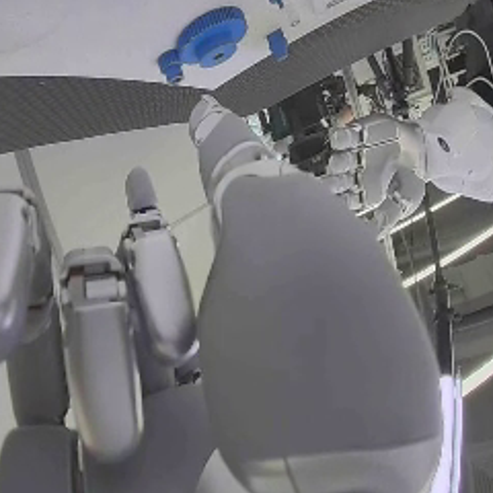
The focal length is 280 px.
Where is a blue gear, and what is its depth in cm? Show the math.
Pixel: (206, 42)
Opposite edges: (181, 54), (245, 22)
Size in pixels = √((245 - 181)² + (54 - 22)²) = 72 px
True size ≈ 5.7 cm
Distance = focal length · true size / size in pixels = 280 · 5.7 / 72 = 22.2 cm
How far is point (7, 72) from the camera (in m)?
0.140
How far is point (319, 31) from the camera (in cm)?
33.3
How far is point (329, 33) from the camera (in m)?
0.356
